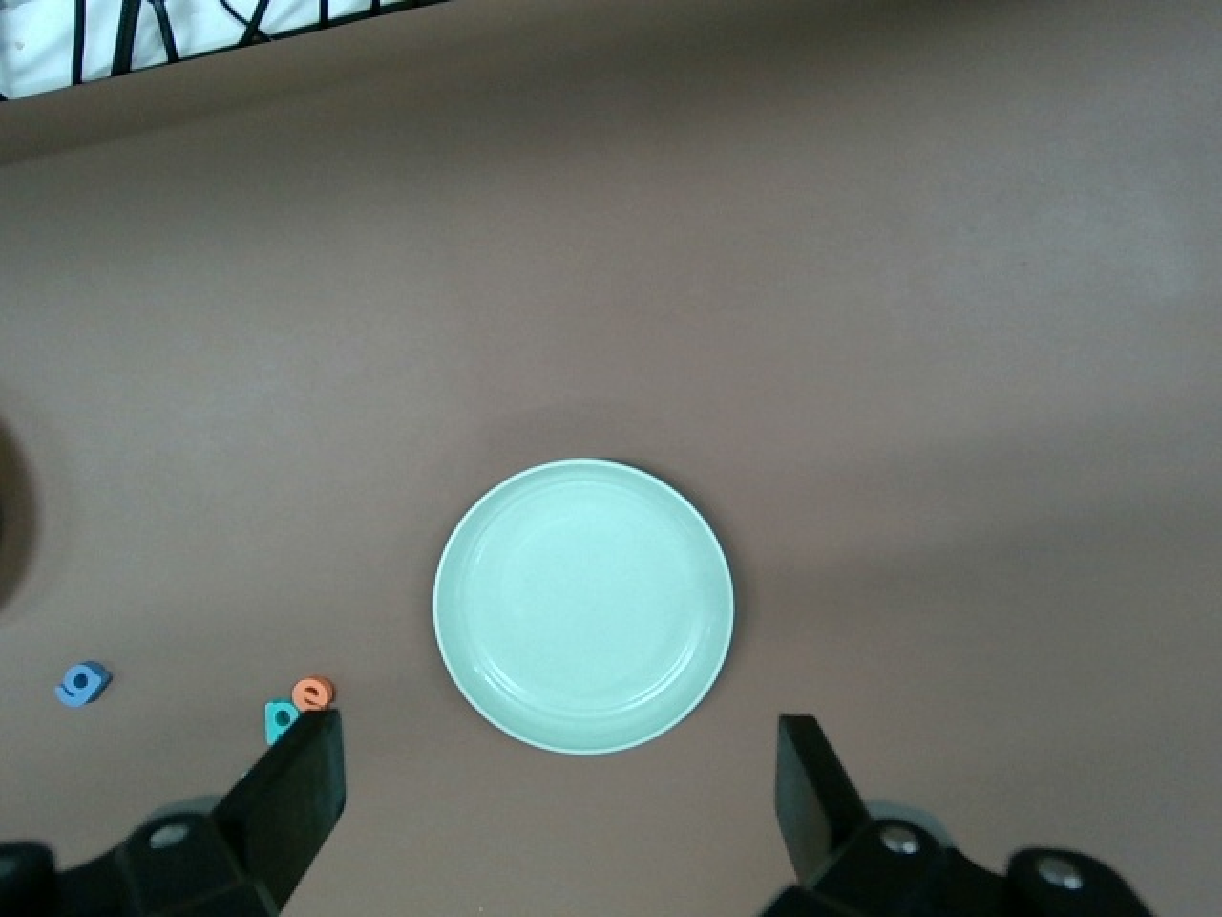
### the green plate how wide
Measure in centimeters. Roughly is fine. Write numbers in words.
Twenty centimetres

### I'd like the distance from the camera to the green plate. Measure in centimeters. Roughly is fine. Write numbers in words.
Fifty-one centimetres

